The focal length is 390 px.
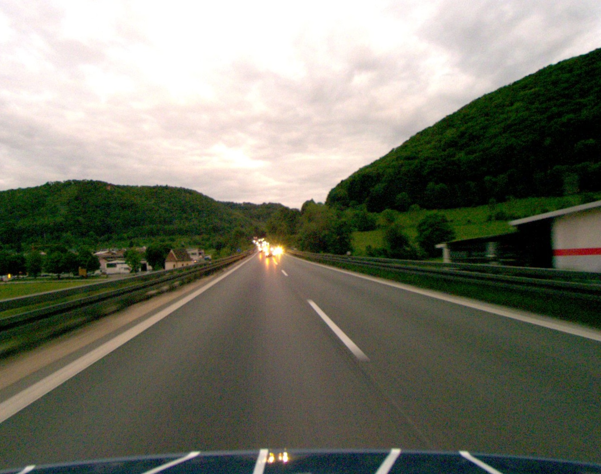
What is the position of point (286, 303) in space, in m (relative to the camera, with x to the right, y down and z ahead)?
(-0.52, 2.09, 12.06)

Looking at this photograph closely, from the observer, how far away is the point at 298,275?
24.6 meters

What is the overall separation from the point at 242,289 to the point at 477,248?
4634cm

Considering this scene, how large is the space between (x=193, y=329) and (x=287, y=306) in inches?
143

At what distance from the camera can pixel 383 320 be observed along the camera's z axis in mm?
9082

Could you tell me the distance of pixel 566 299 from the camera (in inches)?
322

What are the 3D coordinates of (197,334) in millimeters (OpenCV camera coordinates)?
(-2176, 2009, 7813)

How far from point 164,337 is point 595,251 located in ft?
128

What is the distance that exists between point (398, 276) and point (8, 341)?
15.7m

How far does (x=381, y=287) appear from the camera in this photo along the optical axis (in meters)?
16.2

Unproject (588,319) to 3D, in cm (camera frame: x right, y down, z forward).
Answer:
(535, 157, 784)

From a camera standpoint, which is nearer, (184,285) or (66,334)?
(66,334)

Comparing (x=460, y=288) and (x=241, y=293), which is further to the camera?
(x=241, y=293)

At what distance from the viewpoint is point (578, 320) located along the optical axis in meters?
8.03

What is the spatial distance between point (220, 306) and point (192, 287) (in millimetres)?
7285

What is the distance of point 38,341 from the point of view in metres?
6.47

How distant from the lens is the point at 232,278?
23.4 metres

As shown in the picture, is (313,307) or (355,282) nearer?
(313,307)

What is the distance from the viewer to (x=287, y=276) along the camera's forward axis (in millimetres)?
23508

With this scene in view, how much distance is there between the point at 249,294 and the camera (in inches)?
581

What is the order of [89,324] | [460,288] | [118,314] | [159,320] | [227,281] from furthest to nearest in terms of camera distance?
[227,281], [460,288], [118,314], [159,320], [89,324]

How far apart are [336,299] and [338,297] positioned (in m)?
0.46

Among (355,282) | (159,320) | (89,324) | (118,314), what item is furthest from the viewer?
(355,282)
